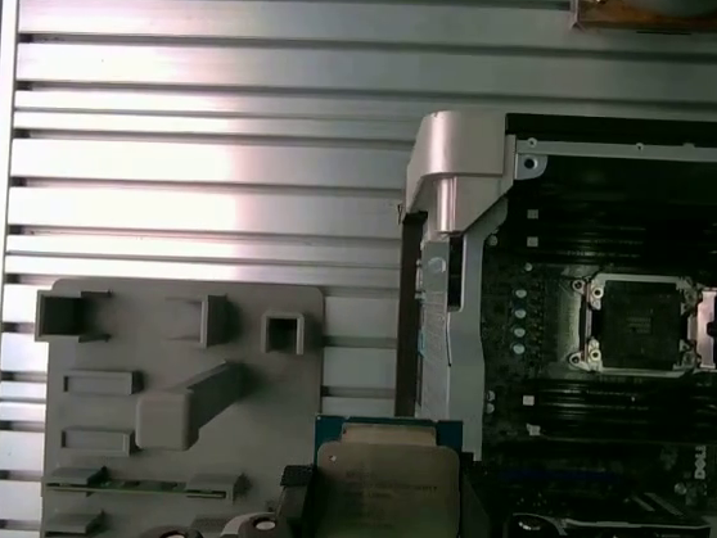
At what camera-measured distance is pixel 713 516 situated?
0.375 m

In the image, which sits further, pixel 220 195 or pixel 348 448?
pixel 220 195

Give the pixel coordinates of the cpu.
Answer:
[384, 506]

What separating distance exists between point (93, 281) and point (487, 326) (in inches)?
12.30

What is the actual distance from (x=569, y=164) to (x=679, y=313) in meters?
0.205

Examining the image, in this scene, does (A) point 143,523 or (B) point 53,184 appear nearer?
(A) point 143,523

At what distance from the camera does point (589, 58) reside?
0.415m

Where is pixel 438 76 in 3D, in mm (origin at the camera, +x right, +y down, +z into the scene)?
(65, -155, 415)

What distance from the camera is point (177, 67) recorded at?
0.420 meters

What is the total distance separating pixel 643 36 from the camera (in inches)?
16.38

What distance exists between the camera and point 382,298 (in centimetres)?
40.6

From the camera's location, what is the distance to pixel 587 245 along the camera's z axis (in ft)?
1.251

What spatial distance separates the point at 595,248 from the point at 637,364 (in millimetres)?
92

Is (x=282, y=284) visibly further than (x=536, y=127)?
Yes

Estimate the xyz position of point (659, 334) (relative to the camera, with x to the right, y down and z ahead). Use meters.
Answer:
(0.225, 0.049, 0.377)

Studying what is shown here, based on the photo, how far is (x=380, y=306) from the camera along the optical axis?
0.406m

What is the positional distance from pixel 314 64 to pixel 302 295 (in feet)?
0.616

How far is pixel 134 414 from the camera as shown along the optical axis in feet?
1.298
